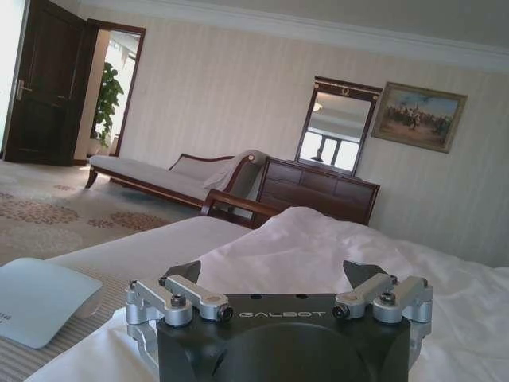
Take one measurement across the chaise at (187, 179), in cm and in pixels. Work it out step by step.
Actual size ≈ 184.0 cm
Endpoints: (86, 183), (254, 177)
Apparent size = √((254 − 86)² + (183 − 177)²) = 168 px
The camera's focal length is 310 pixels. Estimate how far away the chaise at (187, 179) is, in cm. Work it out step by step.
Depth = focal length × actual size / apparent size = 310 × 184.0 / 168 = 339.5 cm
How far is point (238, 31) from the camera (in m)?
3.698
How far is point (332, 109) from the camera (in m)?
3.476
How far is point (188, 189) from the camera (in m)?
3.128
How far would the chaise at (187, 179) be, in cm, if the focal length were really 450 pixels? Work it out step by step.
Depth = focal length × actual size / apparent size = 450 × 184.0 / 168 = 492.9 cm
